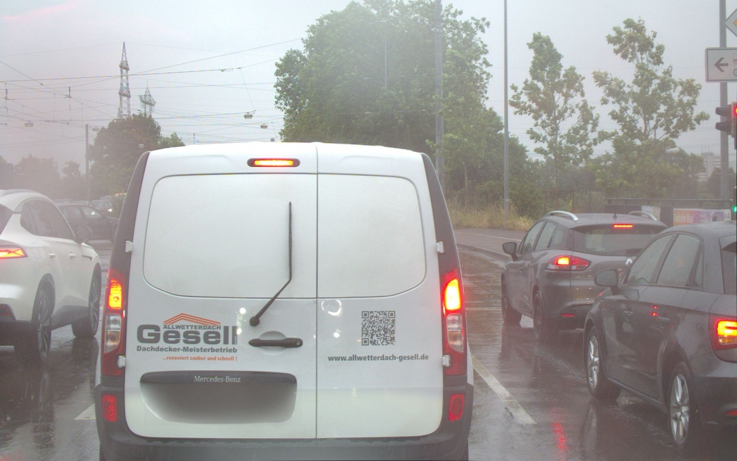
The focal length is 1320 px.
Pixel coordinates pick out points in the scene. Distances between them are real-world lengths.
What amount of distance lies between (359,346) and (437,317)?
37cm

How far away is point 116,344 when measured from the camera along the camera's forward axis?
228 inches

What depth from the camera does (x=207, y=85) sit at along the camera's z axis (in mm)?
5776

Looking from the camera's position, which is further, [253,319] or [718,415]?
[718,415]

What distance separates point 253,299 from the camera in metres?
5.77

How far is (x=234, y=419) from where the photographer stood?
567 centimetres

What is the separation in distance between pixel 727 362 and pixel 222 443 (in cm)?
315

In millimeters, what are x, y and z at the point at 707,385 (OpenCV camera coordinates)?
(1898, 881, 7322)

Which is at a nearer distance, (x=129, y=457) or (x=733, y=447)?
(x=129, y=457)

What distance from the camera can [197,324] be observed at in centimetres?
576

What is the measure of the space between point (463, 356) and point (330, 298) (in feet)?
2.11

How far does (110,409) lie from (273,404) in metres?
0.73

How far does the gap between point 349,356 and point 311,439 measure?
1.30 ft

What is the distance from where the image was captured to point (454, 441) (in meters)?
5.79

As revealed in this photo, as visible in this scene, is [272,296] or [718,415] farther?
[718,415]

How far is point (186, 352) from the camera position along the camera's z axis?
18.9ft

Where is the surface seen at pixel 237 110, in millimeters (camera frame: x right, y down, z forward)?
(-568, -506, 5824)

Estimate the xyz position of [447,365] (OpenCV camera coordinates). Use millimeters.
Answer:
(361, 614, 5808)

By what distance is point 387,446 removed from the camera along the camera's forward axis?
5.79 metres

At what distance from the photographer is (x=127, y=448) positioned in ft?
18.7

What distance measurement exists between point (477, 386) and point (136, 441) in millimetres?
1513
